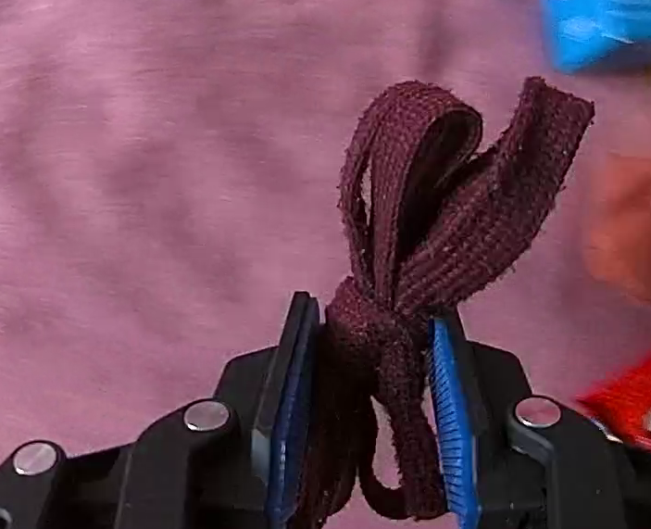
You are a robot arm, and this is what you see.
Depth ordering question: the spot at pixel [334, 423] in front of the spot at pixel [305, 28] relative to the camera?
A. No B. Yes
B. Yes
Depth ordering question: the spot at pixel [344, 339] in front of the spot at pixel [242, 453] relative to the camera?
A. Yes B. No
B. No
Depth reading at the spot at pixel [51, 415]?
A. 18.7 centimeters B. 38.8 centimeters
A. 18.7 centimeters
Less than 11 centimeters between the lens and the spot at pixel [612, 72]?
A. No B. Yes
A. No
